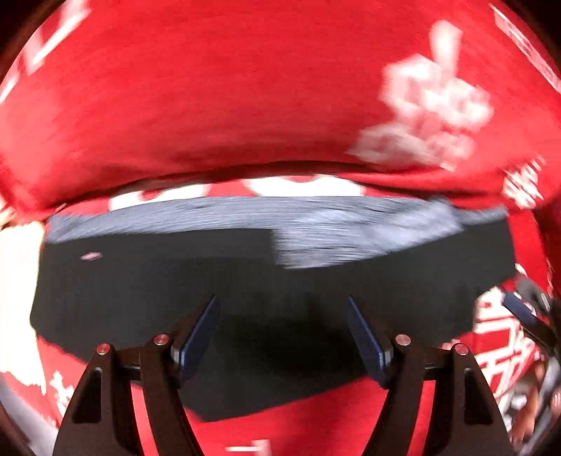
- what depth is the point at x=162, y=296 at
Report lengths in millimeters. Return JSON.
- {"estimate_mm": 161}
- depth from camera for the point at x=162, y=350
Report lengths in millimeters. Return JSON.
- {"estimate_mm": 62}
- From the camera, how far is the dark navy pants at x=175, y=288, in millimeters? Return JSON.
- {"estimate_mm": 166}
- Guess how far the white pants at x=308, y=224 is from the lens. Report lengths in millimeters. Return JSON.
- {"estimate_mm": null}
